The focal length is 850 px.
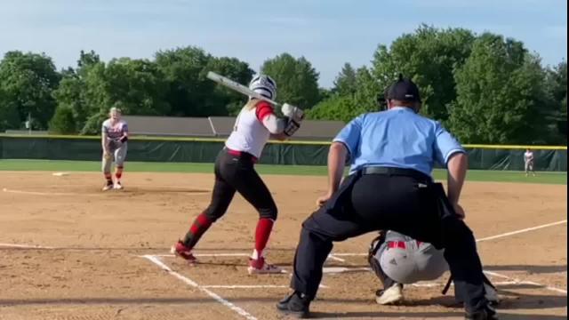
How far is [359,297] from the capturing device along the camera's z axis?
23.3 ft

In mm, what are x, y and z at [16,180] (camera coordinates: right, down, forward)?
(-7272, 567, 23016)

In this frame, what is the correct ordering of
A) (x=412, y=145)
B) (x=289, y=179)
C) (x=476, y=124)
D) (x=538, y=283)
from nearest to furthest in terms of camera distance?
(x=412, y=145) → (x=538, y=283) → (x=289, y=179) → (x=476, y=124)

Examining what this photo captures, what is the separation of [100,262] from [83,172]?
20.5 m

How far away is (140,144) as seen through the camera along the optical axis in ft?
144

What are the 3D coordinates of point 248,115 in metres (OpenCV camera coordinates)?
(-0.34, -0.43, 8.09)

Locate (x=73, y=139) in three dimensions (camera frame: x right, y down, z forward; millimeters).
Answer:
(-10632, -1052, 42719)

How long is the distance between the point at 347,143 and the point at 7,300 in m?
2.92

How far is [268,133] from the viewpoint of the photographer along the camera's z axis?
26.7 feet

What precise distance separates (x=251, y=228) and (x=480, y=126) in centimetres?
6755

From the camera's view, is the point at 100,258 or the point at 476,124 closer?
the point at 100,258

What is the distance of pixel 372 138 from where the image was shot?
5957mm

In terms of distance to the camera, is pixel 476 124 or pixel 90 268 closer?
pixel 90 268

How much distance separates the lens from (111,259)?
29.2 ft

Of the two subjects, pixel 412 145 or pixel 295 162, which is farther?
pixel 295 162

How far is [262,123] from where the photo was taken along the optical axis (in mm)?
7699

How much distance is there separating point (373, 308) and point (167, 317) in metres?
1.63

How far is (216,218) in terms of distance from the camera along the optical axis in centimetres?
852

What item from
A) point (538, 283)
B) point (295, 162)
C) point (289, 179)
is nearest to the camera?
point (538, 283)

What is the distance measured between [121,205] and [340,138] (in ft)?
33.0

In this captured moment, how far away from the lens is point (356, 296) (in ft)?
23.4

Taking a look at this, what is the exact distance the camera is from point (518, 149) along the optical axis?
4450cm

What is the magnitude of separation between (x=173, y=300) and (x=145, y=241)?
3.93m
